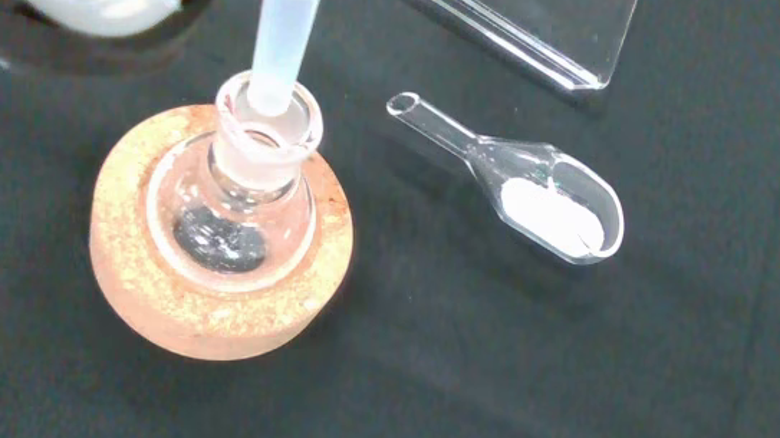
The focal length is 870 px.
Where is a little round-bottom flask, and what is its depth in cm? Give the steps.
Position in the image: (231, 207)
Opposite edges: (153, 176), (309, 187)
Span in the image = √((309 − 153)² + (187 − 176)²) = 156 px
True span ≈ 4.7 cm
Depth = focal length × true span ÷ span in the image = 870 × 4.7 ÷ 156 = 26.2 cm
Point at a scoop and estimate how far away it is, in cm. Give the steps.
Position in the image: (543, 193)
Opposite edges: (394, 98), (621, 242)
Span in the image = √((621 − 394)² + (242 − 98)²) = 269 px
True span ≈ 10.7 cm
Depth = focal length × true span ÷ span in the image = 870 × 10.7 ÷ 269 = 34.6 cm
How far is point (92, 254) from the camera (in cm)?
27.5
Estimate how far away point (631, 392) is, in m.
0.358
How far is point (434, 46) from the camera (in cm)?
36.6
